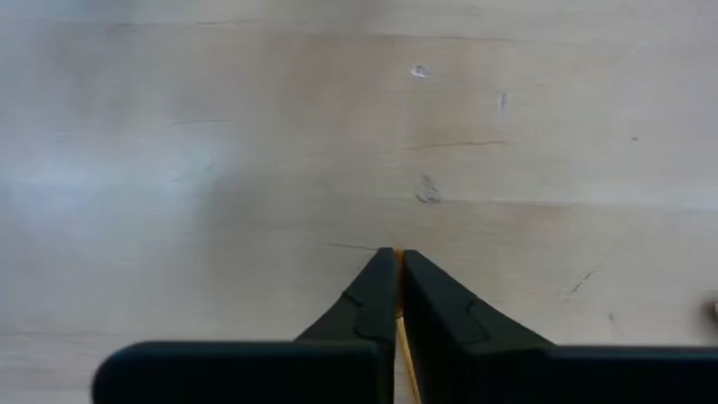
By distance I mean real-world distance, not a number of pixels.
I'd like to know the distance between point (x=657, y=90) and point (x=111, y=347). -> 175 millimeters
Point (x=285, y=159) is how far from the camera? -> 100 millimeters
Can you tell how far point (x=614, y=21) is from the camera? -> 94 millimeters
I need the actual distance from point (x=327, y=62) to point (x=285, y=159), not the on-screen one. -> 28 millimeters
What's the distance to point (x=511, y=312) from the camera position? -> 111 millimeters
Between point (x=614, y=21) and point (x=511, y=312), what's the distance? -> 85 millimeters
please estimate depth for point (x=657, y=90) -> 97 millimeters
